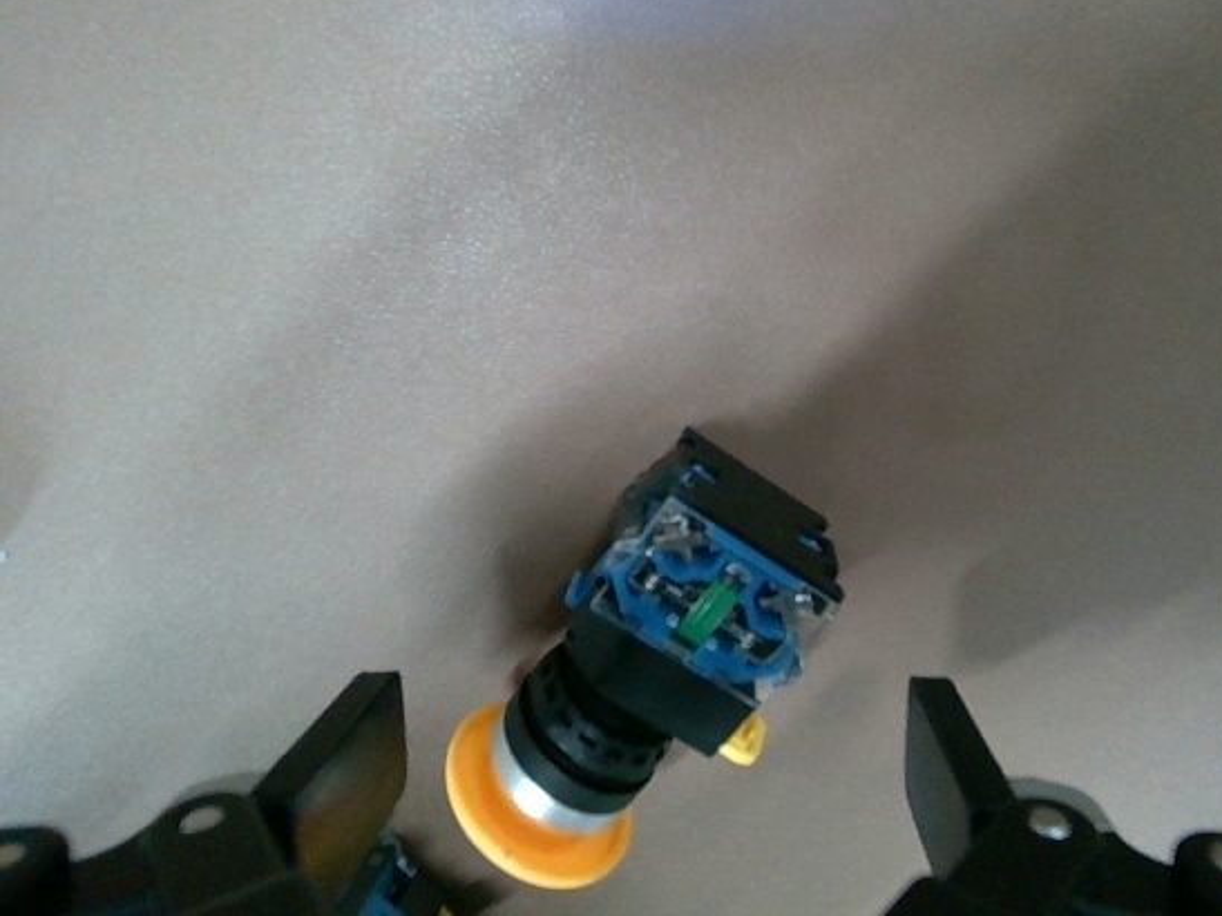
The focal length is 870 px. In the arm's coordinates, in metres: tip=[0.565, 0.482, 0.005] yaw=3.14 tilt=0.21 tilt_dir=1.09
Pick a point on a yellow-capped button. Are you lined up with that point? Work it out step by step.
Yellow-capped button: at (673, 673)
Where the gripper would land: (663, 697)
Offset right in the picture ~ 0.006 m
Offset up in the picture ~ 0.022 m
Picture right, in the arm's axes = (cos(yaw), sin(yaw)) = (cos(3.14), sin(3.14)) = (-1.000, 0.002)
Picture up, in the arm's axes = (-sin(yaw), cos(yaw)) = (-0.002, -1.000)
Move = offset right * picture right + offset up * picture up = 0.006 * (-1.000, 0.002) + 0.022 * (-0.002, -1.000) = (-0.006, -0.022) m
New position = tip + move = (0.565, 0.482) + (-0.006, -0.022) = (0.559, 0.460) m
Distance to move = sqrt((-0.006)**2 + (-0.022)**2) = 0.023 m
Lined up (within 0.02 m)? 0.023 >= 0.02, so no
